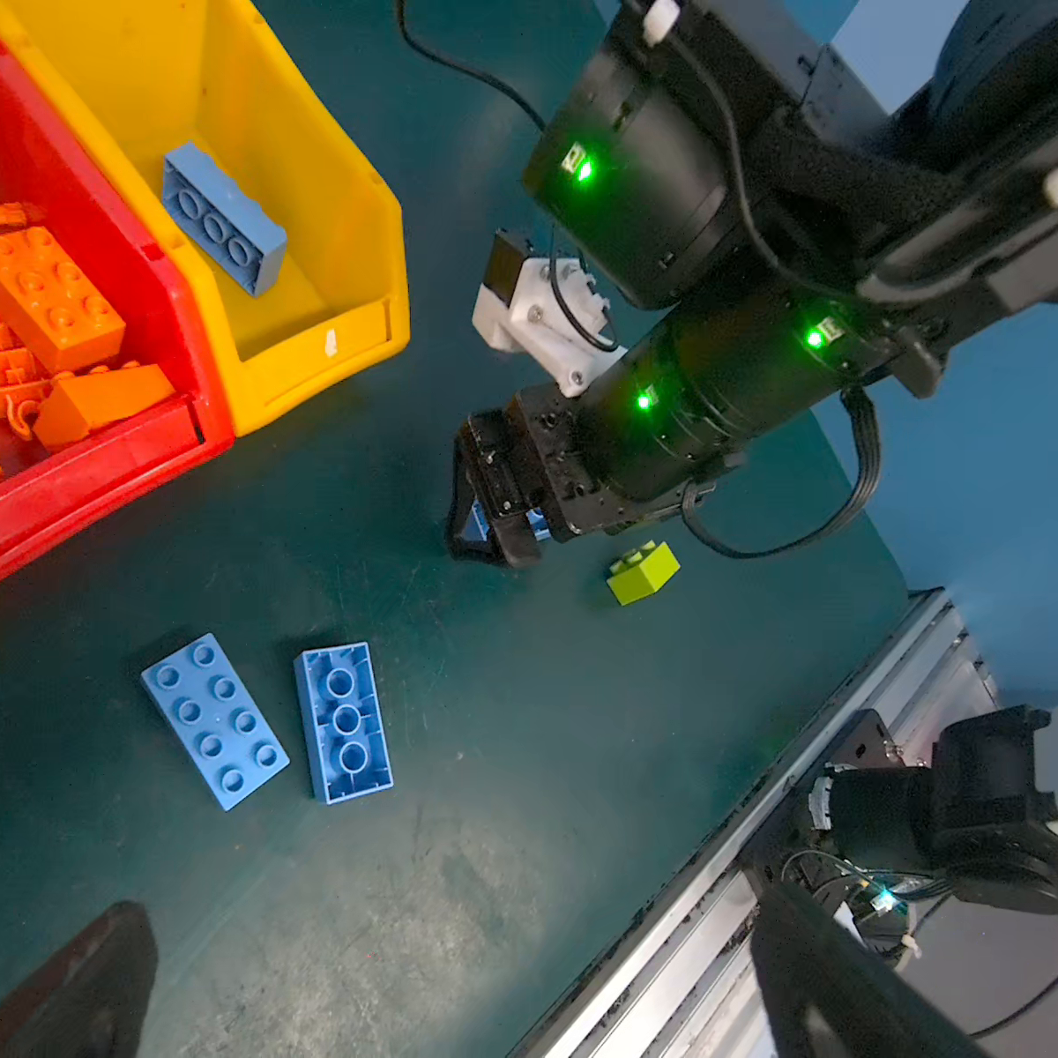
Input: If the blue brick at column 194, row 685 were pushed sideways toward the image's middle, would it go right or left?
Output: Right
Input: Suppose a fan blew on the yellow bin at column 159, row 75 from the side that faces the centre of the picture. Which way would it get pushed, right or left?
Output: Left
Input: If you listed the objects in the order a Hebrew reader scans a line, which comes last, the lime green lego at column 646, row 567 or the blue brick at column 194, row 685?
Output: The blue brick
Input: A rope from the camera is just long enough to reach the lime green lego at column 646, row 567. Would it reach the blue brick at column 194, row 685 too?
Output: Yes
